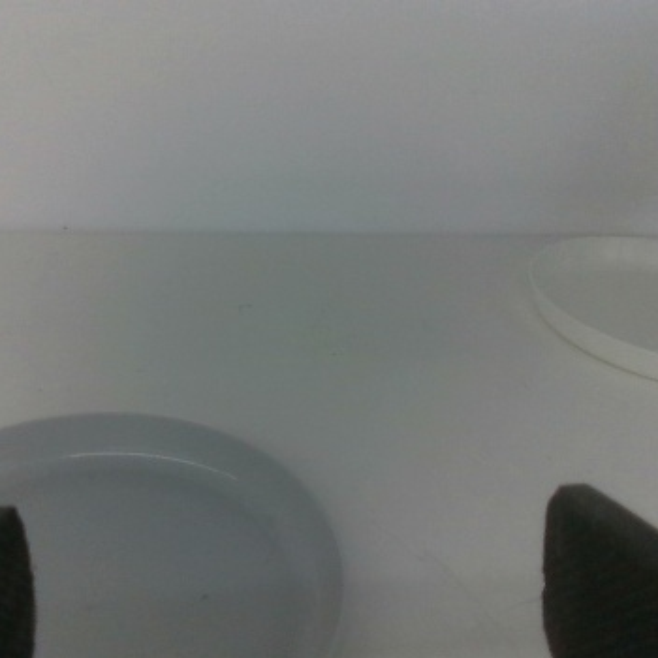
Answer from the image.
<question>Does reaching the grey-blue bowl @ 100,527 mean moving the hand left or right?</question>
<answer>Left, that's it.</answer>
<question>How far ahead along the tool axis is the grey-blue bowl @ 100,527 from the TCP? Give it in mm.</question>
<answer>195 millimeters in the pointing direction.</answer>
